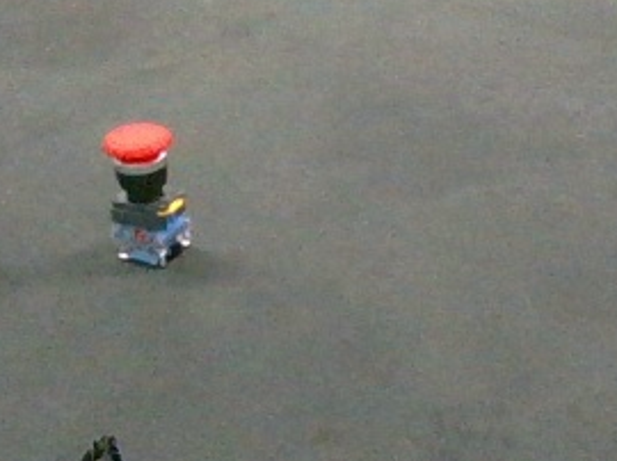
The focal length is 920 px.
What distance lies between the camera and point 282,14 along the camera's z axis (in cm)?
101.6

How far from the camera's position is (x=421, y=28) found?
3.160 ft

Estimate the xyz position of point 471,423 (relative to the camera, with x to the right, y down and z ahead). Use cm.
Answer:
(7.7, 9.1, 42.3)

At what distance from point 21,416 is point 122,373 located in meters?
0.05

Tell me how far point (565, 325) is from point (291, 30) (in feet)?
1.85

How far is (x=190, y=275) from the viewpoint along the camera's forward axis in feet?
1.80

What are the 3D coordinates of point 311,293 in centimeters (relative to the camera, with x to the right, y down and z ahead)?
(0.3, 3.6, 52.8)

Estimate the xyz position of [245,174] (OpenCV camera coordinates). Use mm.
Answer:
(-44, -40, 672)

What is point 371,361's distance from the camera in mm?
468

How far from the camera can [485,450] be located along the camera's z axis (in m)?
0.41

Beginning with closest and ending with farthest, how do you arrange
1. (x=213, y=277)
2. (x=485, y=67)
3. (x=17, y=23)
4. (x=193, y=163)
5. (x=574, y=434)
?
(x=574, y=434) → (x=213, y=277) → (x=193, y=163) → (x=485, y=67) → (x=17, y=23)

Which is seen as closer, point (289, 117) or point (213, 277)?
point (213, 277)

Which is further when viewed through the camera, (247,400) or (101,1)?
(101,1)

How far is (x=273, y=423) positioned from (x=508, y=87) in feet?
1.58

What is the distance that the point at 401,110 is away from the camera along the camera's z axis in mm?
772

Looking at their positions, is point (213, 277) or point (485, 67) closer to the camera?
point (213, 277)

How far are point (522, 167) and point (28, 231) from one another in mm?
344

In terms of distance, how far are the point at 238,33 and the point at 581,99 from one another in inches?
14.40

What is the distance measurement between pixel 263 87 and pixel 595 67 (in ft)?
1.03

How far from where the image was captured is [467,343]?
1.572 feet

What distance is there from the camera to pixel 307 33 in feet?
3.14

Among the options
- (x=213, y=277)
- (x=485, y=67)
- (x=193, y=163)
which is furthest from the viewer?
(x=485, y=67)

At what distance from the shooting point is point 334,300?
1.706ft
